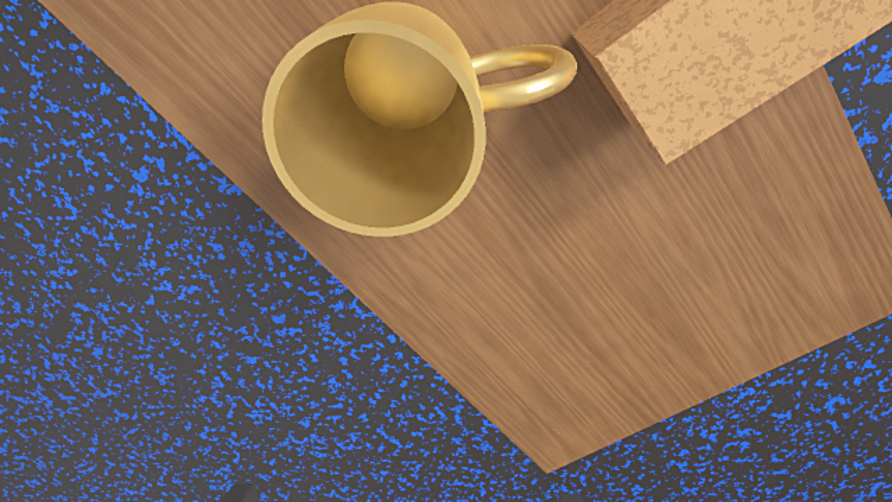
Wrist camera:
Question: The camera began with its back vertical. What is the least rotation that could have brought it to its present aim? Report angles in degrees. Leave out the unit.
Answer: 59

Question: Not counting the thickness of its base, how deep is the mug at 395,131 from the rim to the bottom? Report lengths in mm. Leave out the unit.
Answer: 103

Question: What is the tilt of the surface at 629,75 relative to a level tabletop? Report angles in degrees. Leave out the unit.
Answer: 0

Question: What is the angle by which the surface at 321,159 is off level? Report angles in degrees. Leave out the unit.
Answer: 88

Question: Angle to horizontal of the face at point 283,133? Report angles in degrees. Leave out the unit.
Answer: 90

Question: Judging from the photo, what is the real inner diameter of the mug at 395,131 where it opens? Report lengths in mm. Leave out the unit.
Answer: 74

